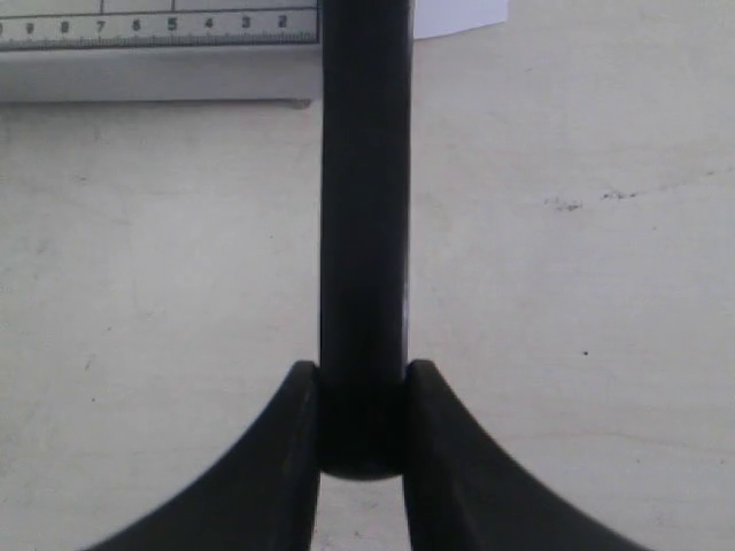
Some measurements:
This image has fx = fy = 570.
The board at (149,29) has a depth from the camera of 6.1 inches.
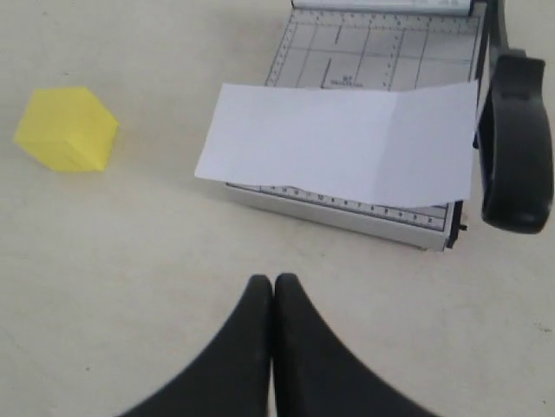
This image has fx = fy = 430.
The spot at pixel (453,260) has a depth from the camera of 12.9 inches.
